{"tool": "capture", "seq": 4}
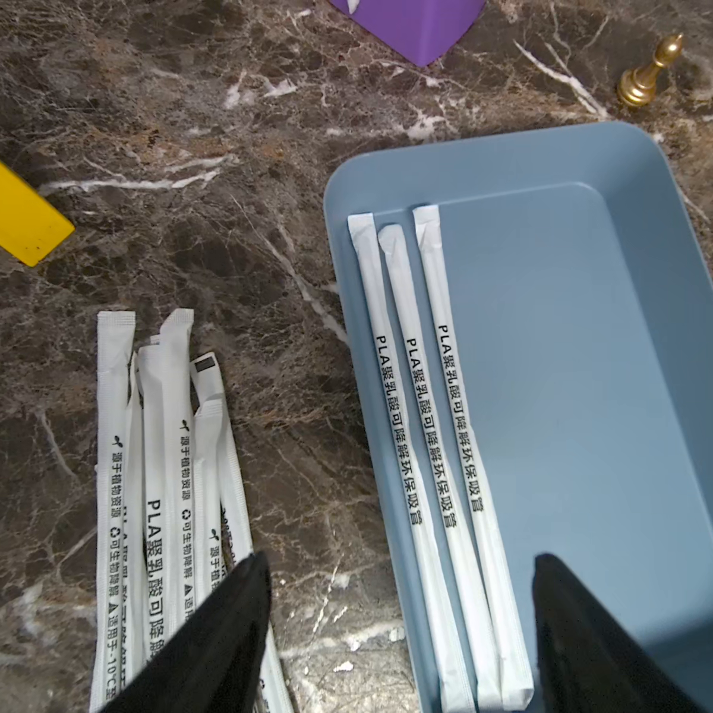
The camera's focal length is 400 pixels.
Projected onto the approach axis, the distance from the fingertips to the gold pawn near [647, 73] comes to 24.0 centimetres.
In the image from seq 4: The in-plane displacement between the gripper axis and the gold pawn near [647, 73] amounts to 16.5 centimetres to the right and 11.9 centimetres up.
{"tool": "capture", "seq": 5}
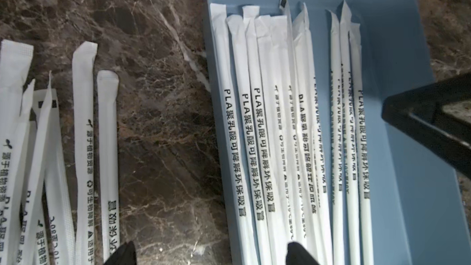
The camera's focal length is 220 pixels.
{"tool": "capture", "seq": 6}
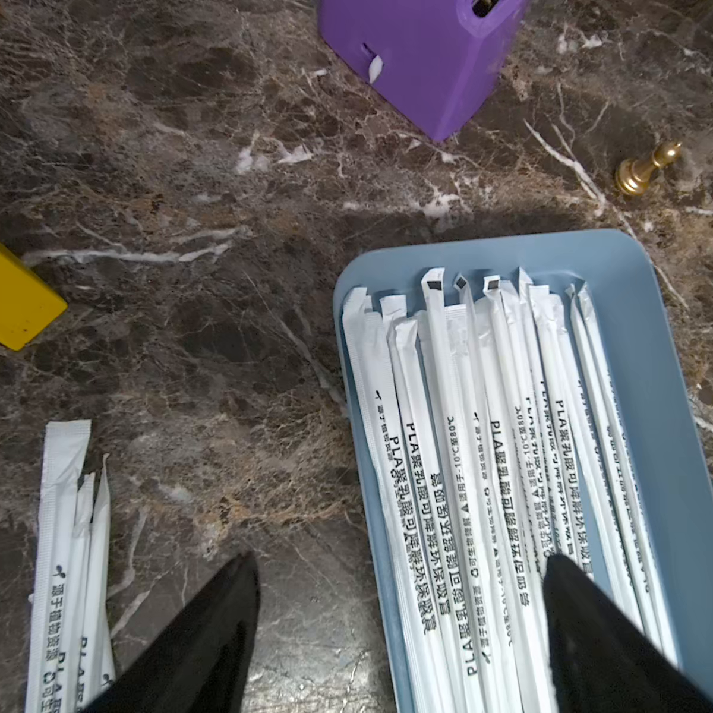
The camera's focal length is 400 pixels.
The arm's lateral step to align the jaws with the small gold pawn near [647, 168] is 17.5 centimetres to the right.
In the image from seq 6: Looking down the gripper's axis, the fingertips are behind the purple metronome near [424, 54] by 19.8 centimetres.
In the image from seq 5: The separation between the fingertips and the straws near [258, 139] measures 9.8 centimetres.
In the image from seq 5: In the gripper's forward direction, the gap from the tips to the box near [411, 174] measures 9.3 centimetres.
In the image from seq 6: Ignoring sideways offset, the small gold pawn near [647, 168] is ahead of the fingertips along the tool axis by 23.4 centimetres.
